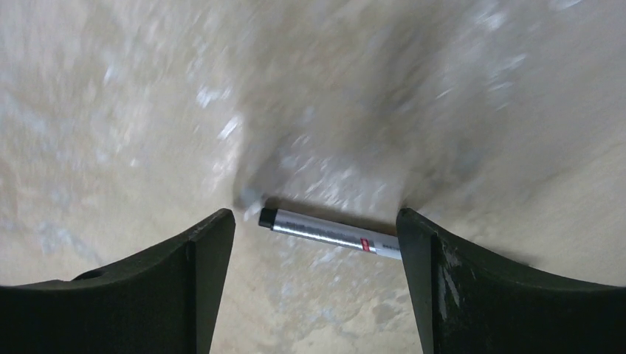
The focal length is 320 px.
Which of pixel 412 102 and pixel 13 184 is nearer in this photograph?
pixel 412 102

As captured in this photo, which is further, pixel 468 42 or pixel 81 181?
pixel 81 181

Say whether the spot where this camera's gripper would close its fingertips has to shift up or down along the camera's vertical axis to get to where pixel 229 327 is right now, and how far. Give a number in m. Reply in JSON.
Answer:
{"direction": "down", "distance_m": 0.077}

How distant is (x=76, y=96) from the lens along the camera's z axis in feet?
0.422

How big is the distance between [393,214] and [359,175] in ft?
0.091

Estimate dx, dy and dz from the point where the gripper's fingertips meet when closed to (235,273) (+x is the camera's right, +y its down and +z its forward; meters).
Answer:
(-0.047, 0.028, 0.039)

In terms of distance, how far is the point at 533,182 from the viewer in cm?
13.5

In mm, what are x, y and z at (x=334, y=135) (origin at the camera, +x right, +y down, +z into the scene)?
(6, -19, 129)

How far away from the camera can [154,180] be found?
0.151 meters

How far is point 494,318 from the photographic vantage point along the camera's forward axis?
0.068 meters

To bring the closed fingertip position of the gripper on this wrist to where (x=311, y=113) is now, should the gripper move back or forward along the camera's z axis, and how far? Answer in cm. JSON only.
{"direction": "back", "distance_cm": 2.3}

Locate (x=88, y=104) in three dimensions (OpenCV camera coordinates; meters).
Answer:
(-0.095, -0.032, 0.130)

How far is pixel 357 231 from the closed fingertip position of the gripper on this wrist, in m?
0.022

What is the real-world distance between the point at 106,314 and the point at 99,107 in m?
0.103

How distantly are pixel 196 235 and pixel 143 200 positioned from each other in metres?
0.072

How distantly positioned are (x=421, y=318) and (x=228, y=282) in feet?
0.399

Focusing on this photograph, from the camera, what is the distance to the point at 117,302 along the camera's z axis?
63 mm

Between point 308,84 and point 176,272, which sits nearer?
point 176,272

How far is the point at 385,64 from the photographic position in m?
0.112

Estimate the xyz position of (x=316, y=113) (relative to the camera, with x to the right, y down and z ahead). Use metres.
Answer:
(-0.001, -0.026, 0.125)

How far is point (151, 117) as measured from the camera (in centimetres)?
13.2

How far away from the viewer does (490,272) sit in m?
0.076

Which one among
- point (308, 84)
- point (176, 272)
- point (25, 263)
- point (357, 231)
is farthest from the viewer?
point (25, 263)

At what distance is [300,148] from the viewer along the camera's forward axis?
0.441 ft

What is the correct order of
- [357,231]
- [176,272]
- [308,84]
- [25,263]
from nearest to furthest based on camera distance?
[176,272], [308,84], [357,231], [25,263]

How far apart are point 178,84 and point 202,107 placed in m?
0.012

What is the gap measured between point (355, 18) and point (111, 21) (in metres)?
0.085
